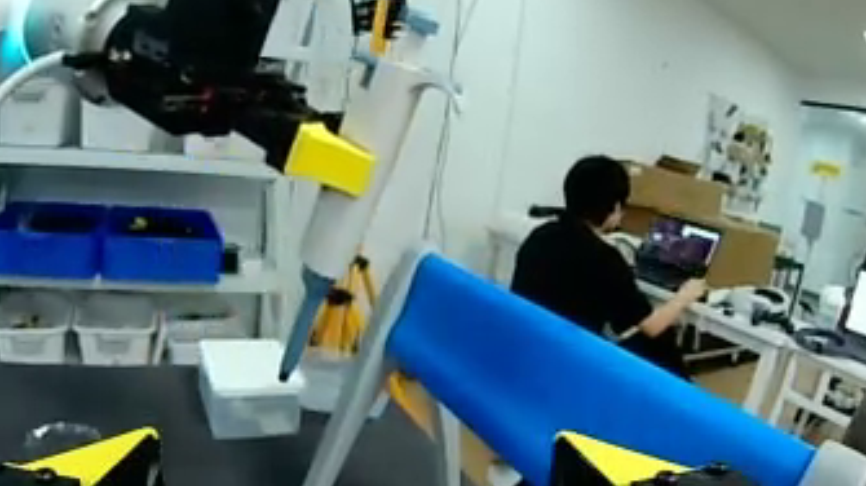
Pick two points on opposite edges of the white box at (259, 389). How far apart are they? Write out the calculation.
Real size ≈ 11.2 cm
Opposite edges: (200, 389), (303, 389)
Size in the image = 303 - 200 = 103 px
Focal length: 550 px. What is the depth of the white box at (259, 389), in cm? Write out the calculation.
Depth = focal length * real size / size in the image = 550 * 11.2 / 103 = 59.8 cm
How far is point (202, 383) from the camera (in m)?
0.623
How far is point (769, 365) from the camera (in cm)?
124.7
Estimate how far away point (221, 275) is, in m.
1.921
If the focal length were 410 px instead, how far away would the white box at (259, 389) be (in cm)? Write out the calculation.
Depth = focal length * real size / size in the image = 410 * 11.2 / 103 = 44.6 cm
